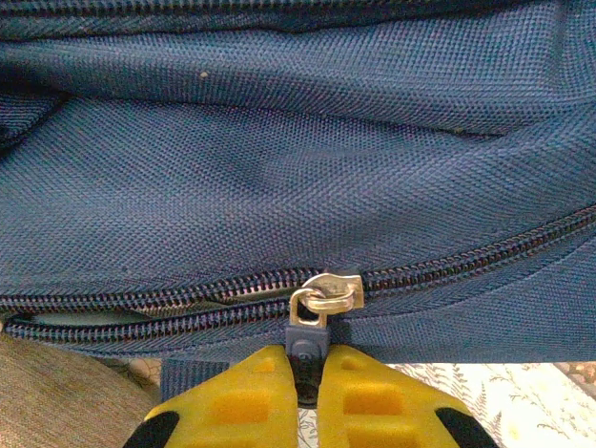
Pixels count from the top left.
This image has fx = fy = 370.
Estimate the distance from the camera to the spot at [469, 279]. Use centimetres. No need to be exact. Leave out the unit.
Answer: 9
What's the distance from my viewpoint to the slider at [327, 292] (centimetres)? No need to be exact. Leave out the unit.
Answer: 8
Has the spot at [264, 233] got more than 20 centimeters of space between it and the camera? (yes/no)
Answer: no
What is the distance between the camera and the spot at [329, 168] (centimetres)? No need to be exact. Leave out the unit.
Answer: 7
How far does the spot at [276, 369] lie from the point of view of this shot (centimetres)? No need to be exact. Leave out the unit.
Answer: 8
